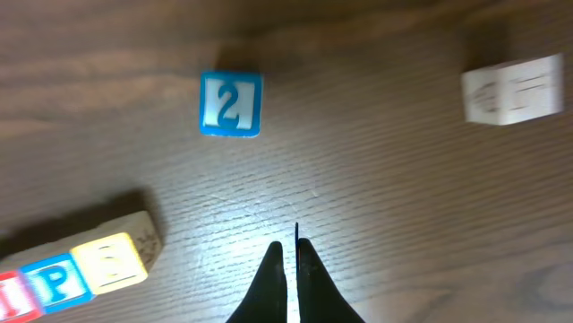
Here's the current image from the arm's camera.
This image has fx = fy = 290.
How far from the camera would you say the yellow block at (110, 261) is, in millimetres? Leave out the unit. 153
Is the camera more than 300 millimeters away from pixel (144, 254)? nope
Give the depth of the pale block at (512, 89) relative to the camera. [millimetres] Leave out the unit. 150
